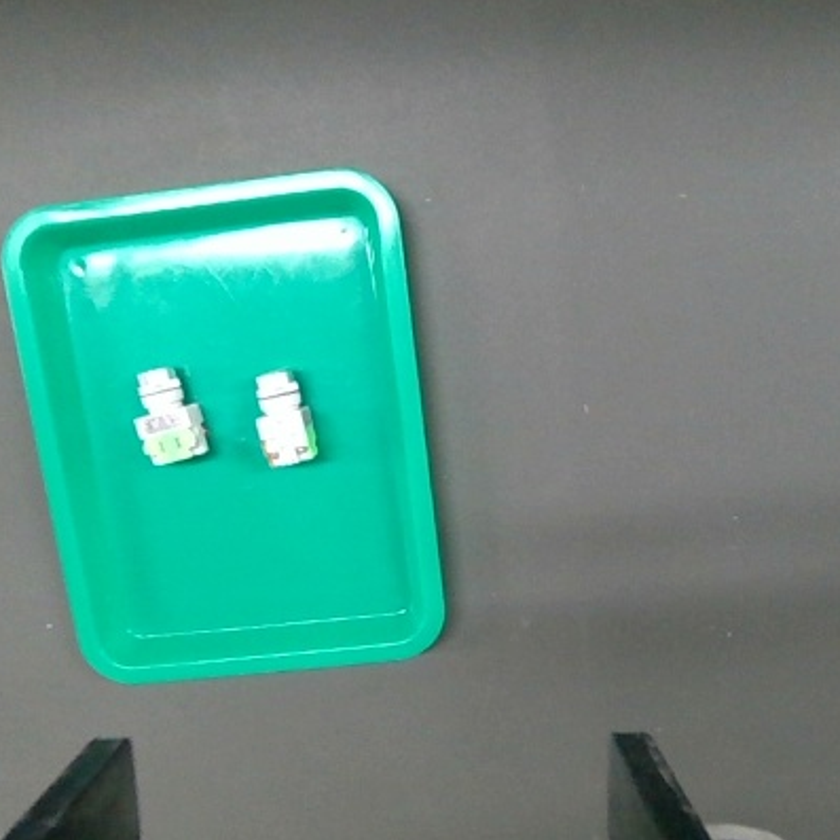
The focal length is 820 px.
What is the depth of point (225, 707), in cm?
62.1
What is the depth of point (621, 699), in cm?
60.8
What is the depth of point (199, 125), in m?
0.541
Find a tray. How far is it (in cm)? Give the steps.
Pixel: (216, 565)
Edges: (194, 189), (254, 672)
Size in the image = √((254 - 194)² + (672 - 189)²) = 487 px
Actual size ≈ 33.2 cm
Depth = focal length · actual size / size in the image = 820 · 33.2 / 487 = 55.9 cm
